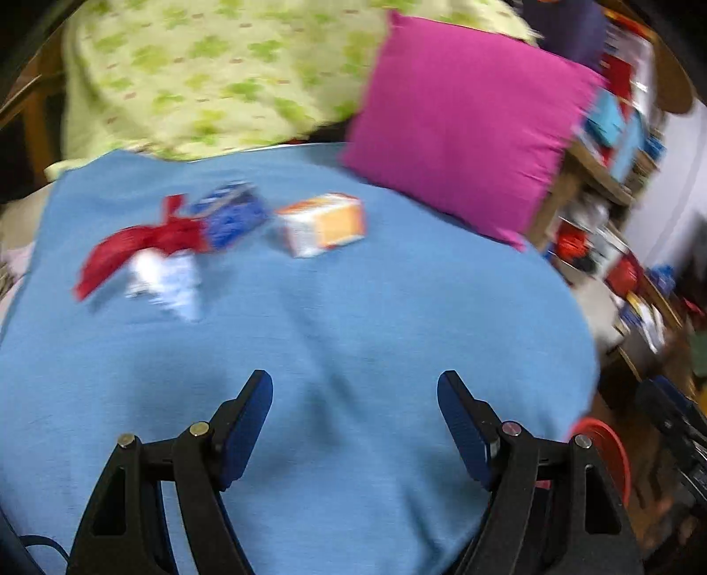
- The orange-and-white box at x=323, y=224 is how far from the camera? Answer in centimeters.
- 28.3 centimeters from the camera.
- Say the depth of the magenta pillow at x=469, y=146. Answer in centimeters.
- About 31.7 centimeters.
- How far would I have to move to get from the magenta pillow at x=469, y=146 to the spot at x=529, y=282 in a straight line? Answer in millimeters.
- It comes to 226 millimeters.
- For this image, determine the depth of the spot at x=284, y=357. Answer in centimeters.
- Its depth is about 22.0 centimeters.
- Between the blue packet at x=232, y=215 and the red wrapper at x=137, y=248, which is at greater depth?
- The more distant is the blue packet.
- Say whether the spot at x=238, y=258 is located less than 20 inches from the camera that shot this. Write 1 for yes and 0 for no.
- 1
